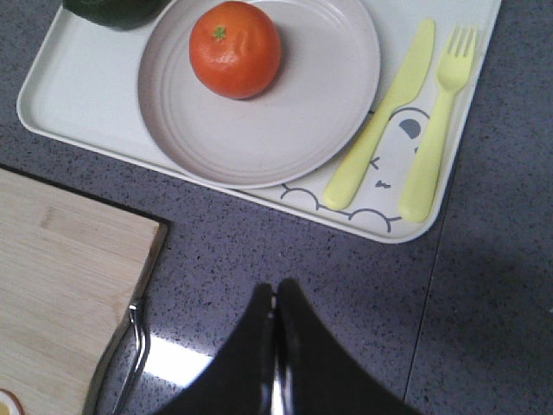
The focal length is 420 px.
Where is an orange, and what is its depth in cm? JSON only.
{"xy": [235, 48], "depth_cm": 30.9}
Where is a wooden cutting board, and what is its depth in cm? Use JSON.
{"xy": [60, 286], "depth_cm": 33.8}
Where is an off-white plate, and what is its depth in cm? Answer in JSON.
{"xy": [285, 130], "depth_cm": 35.0}
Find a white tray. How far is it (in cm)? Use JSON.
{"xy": [79, 104], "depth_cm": 39.3}
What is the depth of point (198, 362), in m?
0.320
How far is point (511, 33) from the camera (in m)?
0.338
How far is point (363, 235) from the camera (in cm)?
30.7
